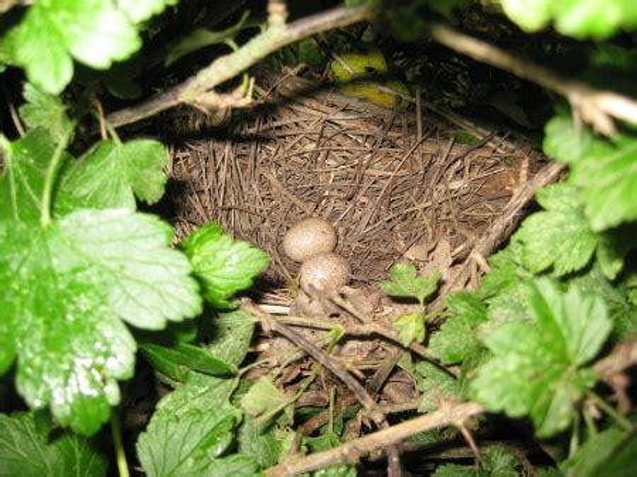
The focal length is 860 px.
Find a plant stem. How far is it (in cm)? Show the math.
Pixel: (53, 179)
Endpoints: (41, 224), (72, 125)
Apparent span = sqrt((72 - 41)^2 + (224 - 125)^2) = 104 px
Actual span: about 2.8 cm
Distance = focal length * actual span / apparent span = 860 * 2.8 / 104 = 23.2 cm
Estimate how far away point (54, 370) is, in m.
0.23
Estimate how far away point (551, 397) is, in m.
0.21
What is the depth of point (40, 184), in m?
0.24
